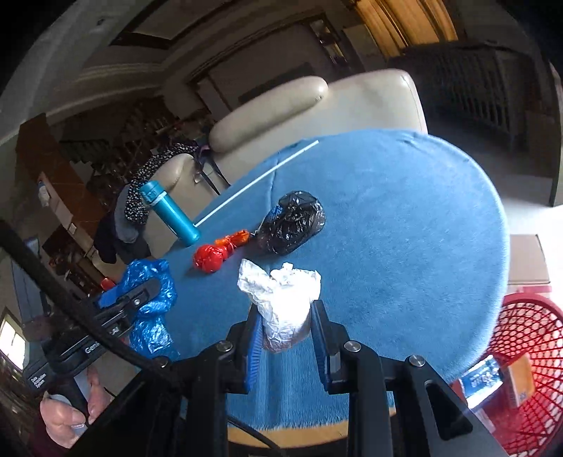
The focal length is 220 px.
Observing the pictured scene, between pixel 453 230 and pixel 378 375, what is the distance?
25.4 centimetres

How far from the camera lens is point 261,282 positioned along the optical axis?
116 millimetres

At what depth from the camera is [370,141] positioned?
511 millimetres

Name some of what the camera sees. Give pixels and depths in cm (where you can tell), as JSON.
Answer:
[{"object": "white bag", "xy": [282, 299], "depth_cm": 11.3}, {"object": "red basket", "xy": [520, 349]}]

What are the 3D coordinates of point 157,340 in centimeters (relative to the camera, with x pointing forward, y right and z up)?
(21.9, -16.0, -11.6)

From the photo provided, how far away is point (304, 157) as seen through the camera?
64.2 cm

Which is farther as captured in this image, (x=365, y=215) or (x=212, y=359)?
(x=365, y=215)

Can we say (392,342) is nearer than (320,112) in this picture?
Yes

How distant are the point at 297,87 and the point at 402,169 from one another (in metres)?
0.58

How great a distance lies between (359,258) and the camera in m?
0.27

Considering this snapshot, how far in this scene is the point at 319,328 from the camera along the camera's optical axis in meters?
0.09

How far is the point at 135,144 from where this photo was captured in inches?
100.75

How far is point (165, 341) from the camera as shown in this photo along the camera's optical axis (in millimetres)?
227

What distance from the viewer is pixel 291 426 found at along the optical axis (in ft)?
0.52

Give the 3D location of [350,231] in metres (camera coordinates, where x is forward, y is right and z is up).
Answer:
(0.317, 0.099, 0.026)

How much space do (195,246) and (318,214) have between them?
1.296ft

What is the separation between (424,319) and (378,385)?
0.542 feet

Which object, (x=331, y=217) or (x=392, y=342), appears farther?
(x=331, y=217)
